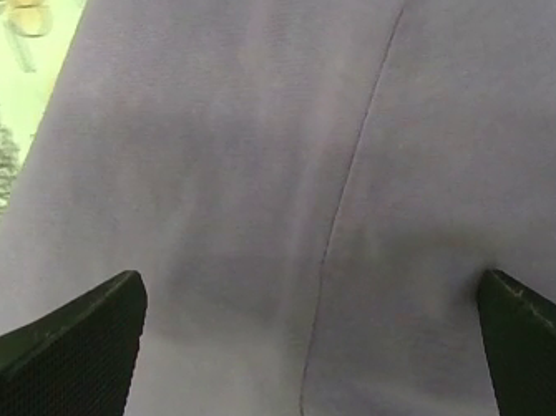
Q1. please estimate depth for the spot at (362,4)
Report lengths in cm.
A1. 14

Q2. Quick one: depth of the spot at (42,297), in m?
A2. 0.18

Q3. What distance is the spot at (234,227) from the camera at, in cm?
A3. 16

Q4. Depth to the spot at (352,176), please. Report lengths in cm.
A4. 15

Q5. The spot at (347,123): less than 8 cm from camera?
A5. No

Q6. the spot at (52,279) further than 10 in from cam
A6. No

